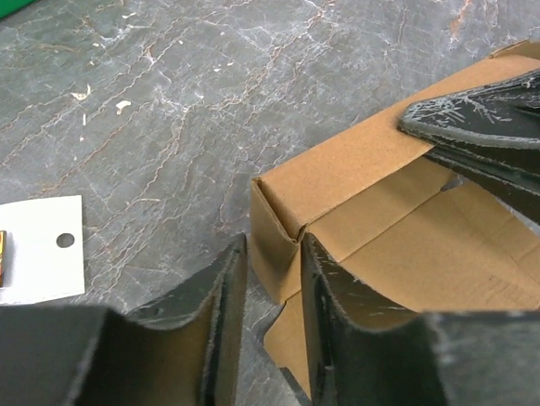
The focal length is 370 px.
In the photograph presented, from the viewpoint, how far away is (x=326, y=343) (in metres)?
0.075

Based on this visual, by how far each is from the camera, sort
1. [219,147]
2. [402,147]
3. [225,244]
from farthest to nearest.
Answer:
[219,147] → [225,244] → [402,147]

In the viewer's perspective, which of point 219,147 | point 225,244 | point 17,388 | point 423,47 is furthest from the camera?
point 423,47

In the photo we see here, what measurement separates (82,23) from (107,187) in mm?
124

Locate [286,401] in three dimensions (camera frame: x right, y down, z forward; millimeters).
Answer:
(7, 90, 166)

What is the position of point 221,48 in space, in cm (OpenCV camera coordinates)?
(-3.3, -10.6, 24.9)

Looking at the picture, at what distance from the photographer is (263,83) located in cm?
24.2

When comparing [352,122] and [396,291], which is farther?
[352,122]

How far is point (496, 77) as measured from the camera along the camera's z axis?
6.23 inches

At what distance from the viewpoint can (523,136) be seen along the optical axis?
115mm

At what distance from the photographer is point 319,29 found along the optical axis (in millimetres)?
272

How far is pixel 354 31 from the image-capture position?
10.94 inches

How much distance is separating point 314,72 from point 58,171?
0.171 metres

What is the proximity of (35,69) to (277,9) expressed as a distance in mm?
171

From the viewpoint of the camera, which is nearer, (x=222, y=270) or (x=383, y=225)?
(x=222, y=270)

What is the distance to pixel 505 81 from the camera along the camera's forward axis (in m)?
0.133

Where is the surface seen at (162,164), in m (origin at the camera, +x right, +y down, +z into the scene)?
(-0.060, -0.021, 0.205)

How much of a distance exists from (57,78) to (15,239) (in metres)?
0.104

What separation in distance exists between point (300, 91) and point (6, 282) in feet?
0.634

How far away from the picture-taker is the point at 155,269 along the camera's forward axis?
181mm

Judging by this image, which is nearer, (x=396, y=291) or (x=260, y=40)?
(x=396, y=291)

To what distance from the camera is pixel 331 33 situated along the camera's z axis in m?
0.272

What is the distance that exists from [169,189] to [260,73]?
10.4 cm
